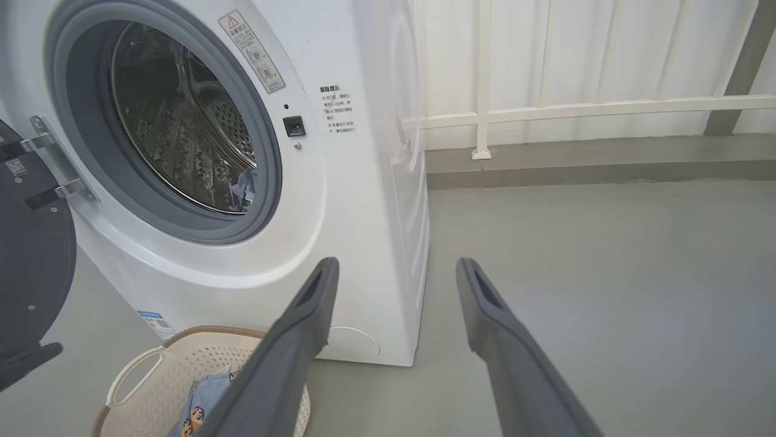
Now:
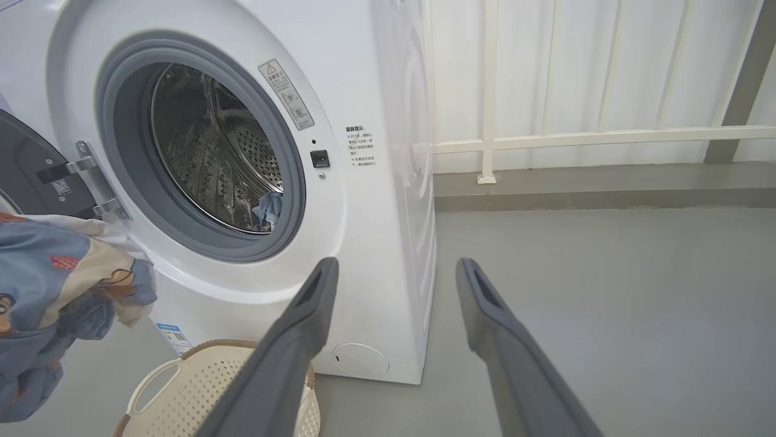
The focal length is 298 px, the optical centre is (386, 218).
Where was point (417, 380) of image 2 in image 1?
[409, 362]
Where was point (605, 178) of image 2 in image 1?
[603, 151]
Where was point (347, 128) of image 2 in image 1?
[321, 89]
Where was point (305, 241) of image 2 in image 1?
[285, 220]
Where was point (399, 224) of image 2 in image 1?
[385, 198]
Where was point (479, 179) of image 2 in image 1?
[473, 155]
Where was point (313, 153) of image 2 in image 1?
[286, 120]
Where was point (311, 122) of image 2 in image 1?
[282, 84]
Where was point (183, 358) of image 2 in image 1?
[165, 346]
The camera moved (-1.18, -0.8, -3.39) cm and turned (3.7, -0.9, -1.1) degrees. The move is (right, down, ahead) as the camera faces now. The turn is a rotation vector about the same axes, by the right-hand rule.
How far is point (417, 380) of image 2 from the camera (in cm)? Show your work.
Match in image 1: (409, 362)
Lens distortion: small
With the camera's turn undone = (409, 362) rotated by (-3.7, 0.9, 1.1) degrees = (412, 387)
Shift in y = 387 − 380 = 7 px, too small to triangulate
Depth ≈ 52.5 cm
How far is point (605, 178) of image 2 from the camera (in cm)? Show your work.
Match in image 1: (603, 151)
Lens distortion: small
With the camera's turn undone = (603, 151) rotated by (-3.7, 0.9, 1.1) degrees = (609, 174)
Shift in x = 609 − 605 = 4 px, too small to triangulate
Depth ≈ 102.8 cm
